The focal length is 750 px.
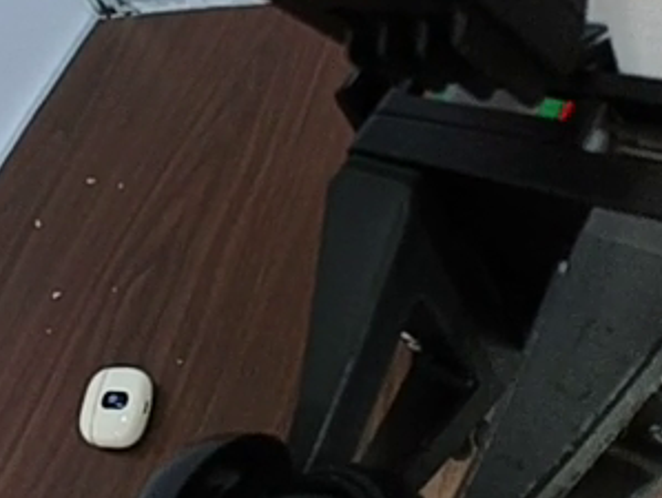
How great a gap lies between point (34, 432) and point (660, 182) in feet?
1.544

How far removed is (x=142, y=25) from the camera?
72.0cm

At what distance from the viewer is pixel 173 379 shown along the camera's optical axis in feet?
1.534

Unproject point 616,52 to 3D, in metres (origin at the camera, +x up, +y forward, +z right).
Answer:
(0.030, 0.112, 0.047)

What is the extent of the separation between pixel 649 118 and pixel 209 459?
3.30 inches

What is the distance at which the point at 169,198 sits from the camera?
56.3 cm

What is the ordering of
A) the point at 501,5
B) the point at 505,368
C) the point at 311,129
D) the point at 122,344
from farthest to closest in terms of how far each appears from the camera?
1. the point at 311,129
2. the point at 122,344
3. the point at 505,368
4. the point at 501,5

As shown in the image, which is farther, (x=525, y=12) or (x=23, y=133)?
(x=23, y=133)

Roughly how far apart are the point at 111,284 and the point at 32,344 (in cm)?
7.7

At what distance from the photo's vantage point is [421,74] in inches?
3.55

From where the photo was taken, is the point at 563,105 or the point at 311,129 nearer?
the point at 563,105

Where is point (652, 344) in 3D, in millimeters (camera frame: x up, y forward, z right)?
(-13, 93, 43)

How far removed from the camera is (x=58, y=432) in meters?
0.470

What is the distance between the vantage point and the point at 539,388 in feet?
0.328

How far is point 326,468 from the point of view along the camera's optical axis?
11.2 centimetres

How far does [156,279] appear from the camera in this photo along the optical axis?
52.1 centimetres
